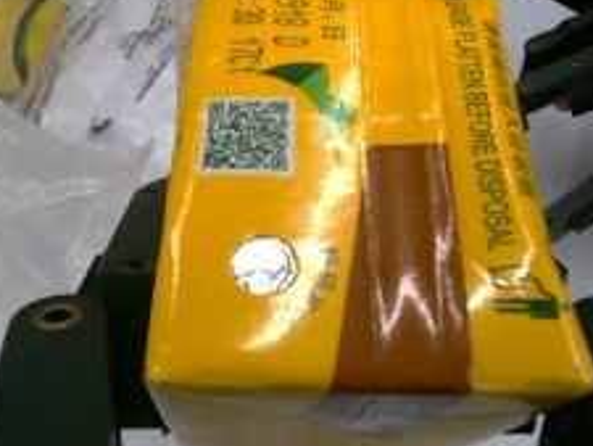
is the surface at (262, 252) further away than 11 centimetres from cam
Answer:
no
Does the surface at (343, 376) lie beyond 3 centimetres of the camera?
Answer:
yes
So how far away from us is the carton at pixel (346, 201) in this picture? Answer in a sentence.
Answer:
The carton at pixel (346, 201) lies at roughly 7.1 centimetres from the camera.
